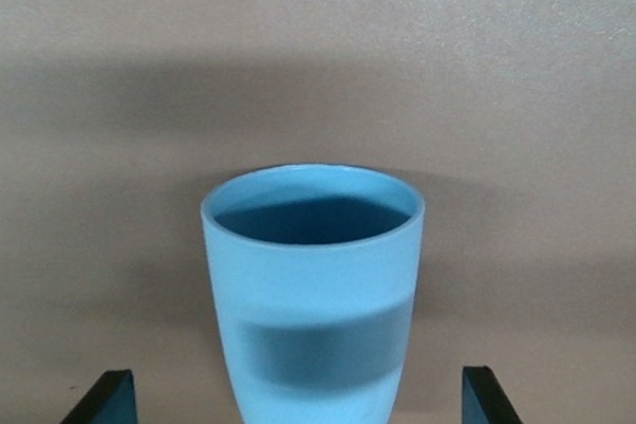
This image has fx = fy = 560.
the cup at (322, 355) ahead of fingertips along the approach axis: 1.5 centimetres
